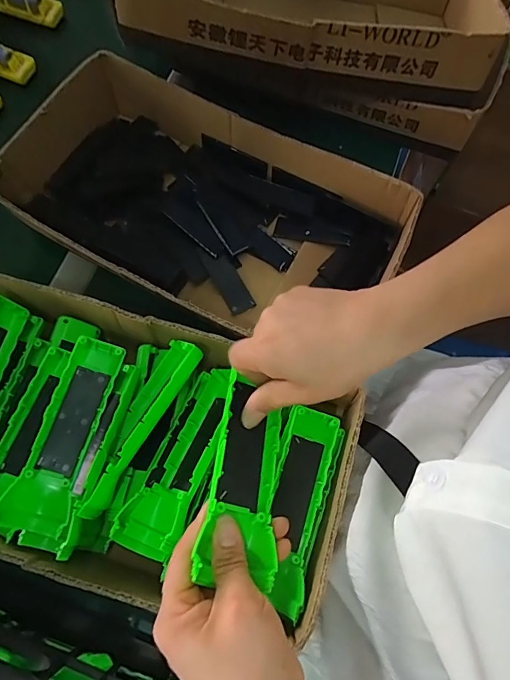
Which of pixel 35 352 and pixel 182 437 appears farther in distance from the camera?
pixel 35 352

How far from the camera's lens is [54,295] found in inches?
16.54

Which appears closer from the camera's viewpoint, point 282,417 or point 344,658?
point 282,417

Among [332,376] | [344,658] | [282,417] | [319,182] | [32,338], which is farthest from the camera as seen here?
[319,182]

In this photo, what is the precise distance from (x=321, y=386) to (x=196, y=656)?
160mm

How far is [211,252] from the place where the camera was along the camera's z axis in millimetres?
503

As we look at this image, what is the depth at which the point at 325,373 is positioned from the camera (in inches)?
10.28

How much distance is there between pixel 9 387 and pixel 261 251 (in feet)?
0.984

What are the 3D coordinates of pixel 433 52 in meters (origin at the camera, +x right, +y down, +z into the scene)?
(0.188, -0.303, 0.456)

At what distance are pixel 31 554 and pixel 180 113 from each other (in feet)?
1.645

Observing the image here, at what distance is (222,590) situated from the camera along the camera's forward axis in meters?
0.235

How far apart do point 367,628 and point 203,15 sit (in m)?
0.587

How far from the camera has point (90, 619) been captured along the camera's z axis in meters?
0.380

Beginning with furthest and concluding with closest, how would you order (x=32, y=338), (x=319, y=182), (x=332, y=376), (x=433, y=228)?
(x=433, y=228)
(x=319, y=182)
(x=32, y=338)
(x=332, y=376)

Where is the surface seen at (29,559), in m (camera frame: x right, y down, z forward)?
(-0.179, 0.175, 0.341)

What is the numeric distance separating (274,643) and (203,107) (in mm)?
531

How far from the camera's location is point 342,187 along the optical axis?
494 millimetres

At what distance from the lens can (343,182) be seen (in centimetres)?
48.8

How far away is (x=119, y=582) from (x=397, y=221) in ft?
1.496

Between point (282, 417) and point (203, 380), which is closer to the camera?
point (282, 417)

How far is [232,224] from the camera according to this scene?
51.9cm

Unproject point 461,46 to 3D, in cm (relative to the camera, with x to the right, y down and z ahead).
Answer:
(21.4, -30.4, 44.7)

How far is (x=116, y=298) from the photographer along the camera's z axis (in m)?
0.511
